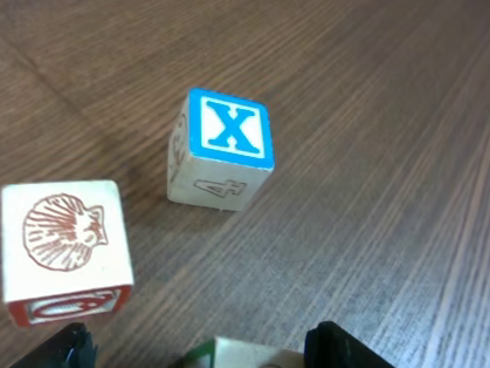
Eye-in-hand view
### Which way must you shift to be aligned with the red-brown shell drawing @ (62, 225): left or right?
left

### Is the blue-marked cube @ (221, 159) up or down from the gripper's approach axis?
up

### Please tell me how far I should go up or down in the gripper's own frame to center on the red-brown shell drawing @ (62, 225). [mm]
up: 27

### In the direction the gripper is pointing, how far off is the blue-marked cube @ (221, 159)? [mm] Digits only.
45

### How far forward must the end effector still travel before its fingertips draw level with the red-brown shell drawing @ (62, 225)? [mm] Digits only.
12

